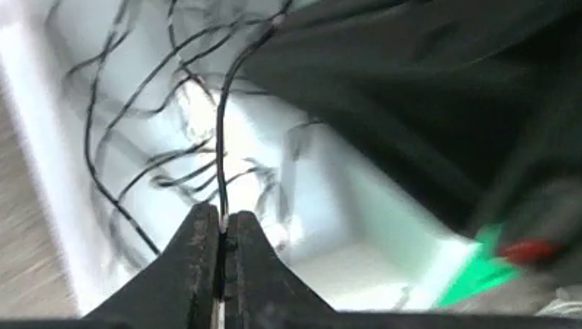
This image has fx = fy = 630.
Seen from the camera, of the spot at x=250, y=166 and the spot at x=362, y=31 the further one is the spot at x=250, y=166.
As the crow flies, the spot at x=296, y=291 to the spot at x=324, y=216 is 17.6 centimeters.
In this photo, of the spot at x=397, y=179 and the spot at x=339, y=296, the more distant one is the spot at x=339, y=296.
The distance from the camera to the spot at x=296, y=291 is 9.4 centimeters.
